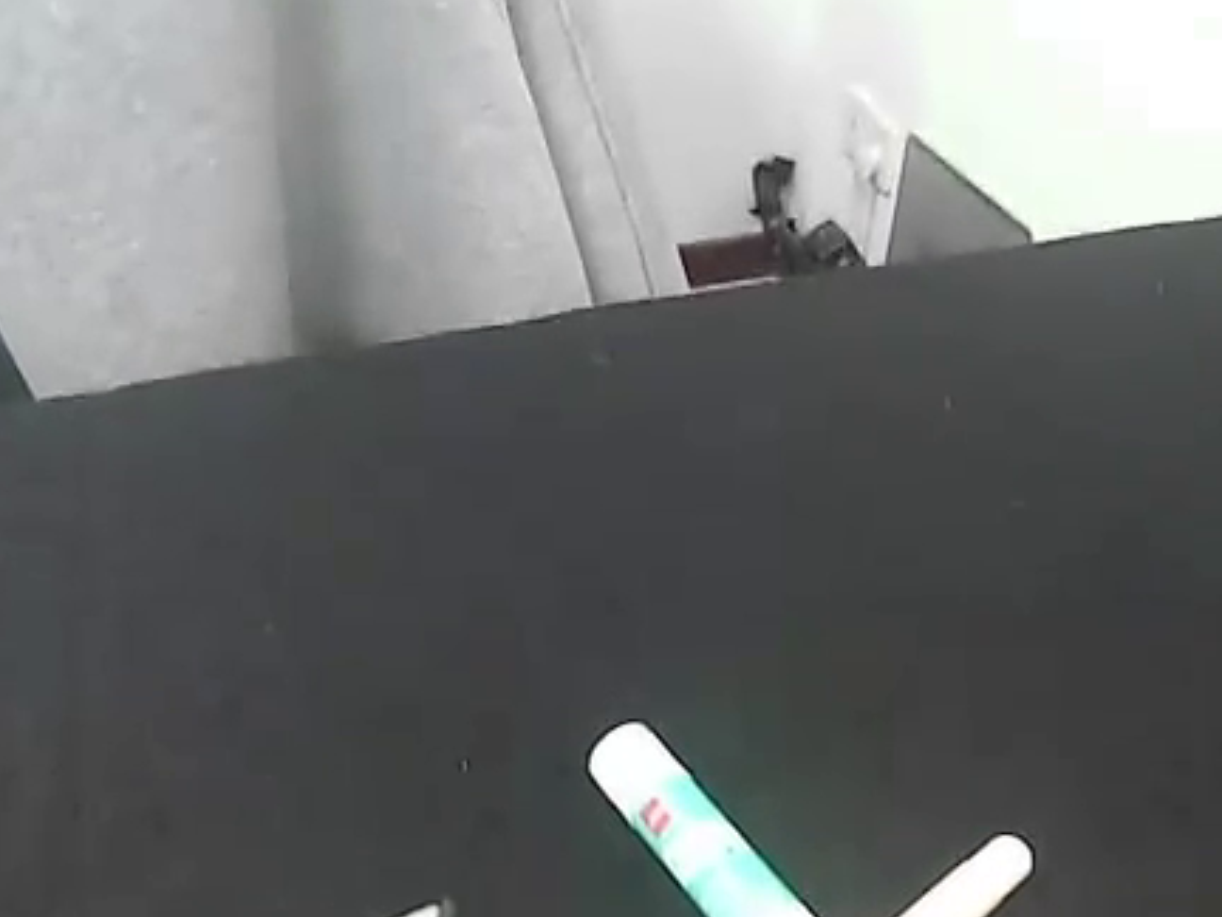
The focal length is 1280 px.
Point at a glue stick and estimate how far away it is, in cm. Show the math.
Pixel: (705, 861)
Edge pixels: (679, 884), (740, 833)
Span in pixels = √((740 - 679)² + (884 - 833)²) = 80 px
Physical span ≈ 2.0 cm
Distance = focal length · physical span / span in pixels = 1280 · 2.0 / 80 = 32.0 cm
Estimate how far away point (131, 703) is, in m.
0.366
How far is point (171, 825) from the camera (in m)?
0.338
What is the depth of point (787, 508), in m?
0.403
